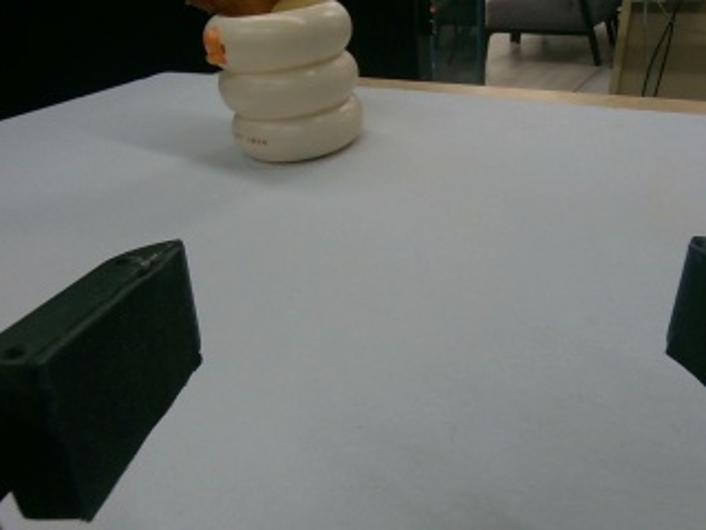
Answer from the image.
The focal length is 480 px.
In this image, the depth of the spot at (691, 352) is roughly 80 millimeters.
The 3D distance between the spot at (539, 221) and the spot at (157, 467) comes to 207 millimeters.
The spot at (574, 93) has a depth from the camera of 466 millimeters.
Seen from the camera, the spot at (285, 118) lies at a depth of 342 millimeters.
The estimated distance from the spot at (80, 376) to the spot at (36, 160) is 467 millimeters.
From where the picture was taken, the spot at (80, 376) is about 64 millimeters away.
